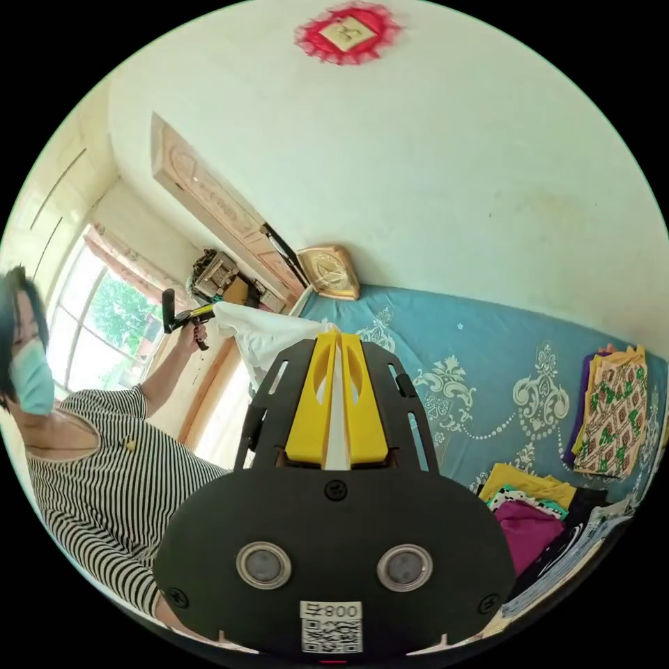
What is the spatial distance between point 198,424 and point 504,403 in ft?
11.858

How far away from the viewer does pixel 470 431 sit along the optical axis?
491 mm

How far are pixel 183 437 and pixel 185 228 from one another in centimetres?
320.1

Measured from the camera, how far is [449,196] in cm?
40.4

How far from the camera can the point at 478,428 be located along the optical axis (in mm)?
478

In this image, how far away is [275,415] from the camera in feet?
0.229

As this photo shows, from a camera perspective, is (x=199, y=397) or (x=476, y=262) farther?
(x=199, y=397)

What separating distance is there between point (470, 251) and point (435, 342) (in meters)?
0.355

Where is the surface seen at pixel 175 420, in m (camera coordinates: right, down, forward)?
(-2.661, 1.306, 2.412)

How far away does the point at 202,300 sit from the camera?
206.9cm

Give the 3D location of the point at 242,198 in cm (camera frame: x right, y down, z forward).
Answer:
(-58.7, -89.1, 95.5)

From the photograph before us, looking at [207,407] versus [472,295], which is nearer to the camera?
[472,295]

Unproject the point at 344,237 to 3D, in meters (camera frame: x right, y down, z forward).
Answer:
(0.037, -0.473, 0.826)

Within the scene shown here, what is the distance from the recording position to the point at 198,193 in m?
1.102

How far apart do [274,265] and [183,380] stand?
2.342 metres

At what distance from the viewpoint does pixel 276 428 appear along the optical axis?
0.216ft

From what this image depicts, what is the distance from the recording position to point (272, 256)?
162.1 centimetres

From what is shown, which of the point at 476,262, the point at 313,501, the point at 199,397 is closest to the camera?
the point at 313,501

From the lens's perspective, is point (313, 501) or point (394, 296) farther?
point (394, 296)

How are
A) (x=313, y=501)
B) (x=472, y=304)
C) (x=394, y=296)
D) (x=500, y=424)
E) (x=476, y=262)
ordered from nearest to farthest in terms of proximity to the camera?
(x=313, y=501), (x=500, y=424), (x=476, y=262), (x=472, y=304), (x=394, y=296)

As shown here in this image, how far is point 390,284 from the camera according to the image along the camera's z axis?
0.957 m

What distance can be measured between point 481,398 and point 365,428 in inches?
26.03

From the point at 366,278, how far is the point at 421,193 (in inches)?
23.39
